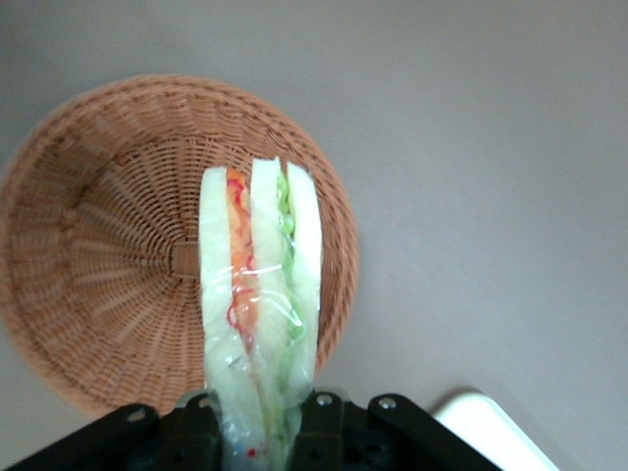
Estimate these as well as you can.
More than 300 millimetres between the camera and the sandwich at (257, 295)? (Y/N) N
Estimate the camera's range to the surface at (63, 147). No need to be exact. 298 millimetres
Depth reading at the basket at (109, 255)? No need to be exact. 337 millimetres
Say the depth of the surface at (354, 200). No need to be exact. 361 millimetres
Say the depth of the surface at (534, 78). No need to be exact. 358 millimetres
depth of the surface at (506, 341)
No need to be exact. 387 millimetres
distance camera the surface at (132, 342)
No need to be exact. 349 millimetres
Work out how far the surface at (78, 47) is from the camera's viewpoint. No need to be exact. 331 millimetres
